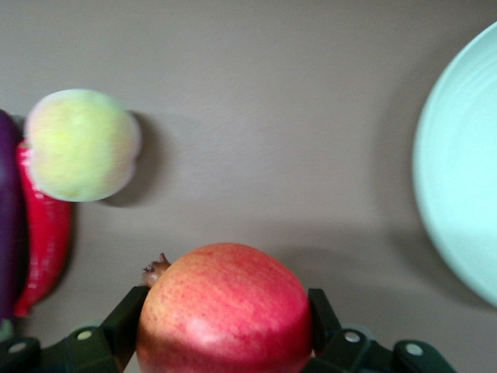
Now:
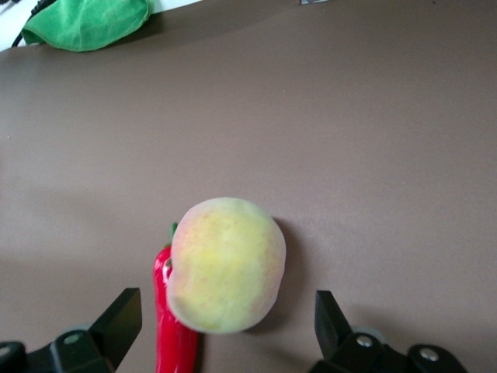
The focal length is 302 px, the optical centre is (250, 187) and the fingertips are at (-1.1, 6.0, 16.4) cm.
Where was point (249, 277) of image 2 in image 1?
[99, 153]
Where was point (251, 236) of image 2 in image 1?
[100, 121]
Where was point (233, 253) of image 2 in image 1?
[83, 134]
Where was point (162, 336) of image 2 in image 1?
[34, 210]
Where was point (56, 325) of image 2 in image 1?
out of view
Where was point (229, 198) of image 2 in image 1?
[82, 89]
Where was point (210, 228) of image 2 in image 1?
[62, 114]
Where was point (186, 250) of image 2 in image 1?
[41, 131]
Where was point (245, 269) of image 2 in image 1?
[95, 147]
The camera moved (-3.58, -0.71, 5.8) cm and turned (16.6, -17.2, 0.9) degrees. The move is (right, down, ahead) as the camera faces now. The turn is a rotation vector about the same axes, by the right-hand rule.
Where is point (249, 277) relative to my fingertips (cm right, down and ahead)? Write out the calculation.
Same point in image 1: (99, 153)
Lens distortion: small
Corrected for the turn = (99, 153) rotated by (-16.6, 17.2, -0.9) degrees = (200, 242)
Disparity in x = 200 - 249 = -49 px
Pixels from centre = 200 - 250 = -50 px
Depth = (focal length · move right - pixels from centre · move ahead) / disparity = (302 · (-3.58) - (-50) · 5.8) / (-49) = (-1081.16 - (-290)) / (-49) = -791.16 / (-49) = 16.1 cm
Right of the camera = (x - centre x) · depth / focal length = (249 - 250) · 16.1 / 302 = -0.1 cm
Down from the camera = (y - centre y) · depth / focal length = (277 - 187) · 16.1 / 302 = 4.8 cm
From the fingertips = (right, down, depth) - fingertips = (-0.1, 4.8, 16.1) - (-1.1, 6.0, 16.4) = (1.0, -1.2, -0.3) cm
If I closed now, would that point be between the fingertips? maybe
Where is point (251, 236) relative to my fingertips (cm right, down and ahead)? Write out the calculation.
Same point in image 1: (100, 121)
Lens distortion: small
Corrected for the turn = (100, 121) rotated by (-16.6, 17.2, -0.9) degrees = (203, 214)
Disparity in x = 203 - 251 = -48 px
Pixels from centre = 203 - 250 = -47 px
Depth = (focal length · move right - pixels from centre · move ahead) / disparity = (302 · (-3.58) - (-47) · 5.8) / (-48) = (-1081.16 - (-272.6)) / (-48) = -808.56 / (-48) = 16.8 cm
Right of the camera = (x - centre x) · depth / focal length = (251 - 250) · 16.8 / 302 = 0.1 cm
Down from the camera = (y - centre y) · depth / focal length = (236 - 187) · 16.8 / 302 = 2.7 cm
From the fingertips = (right, down, depth) - fingertips = (0.1, 2.7, 16.8) - (-1.1, 6.0, 16.4) = (1.2, -3.3, 0.4) cm
If I closed now, would that point be between the fingertips? no
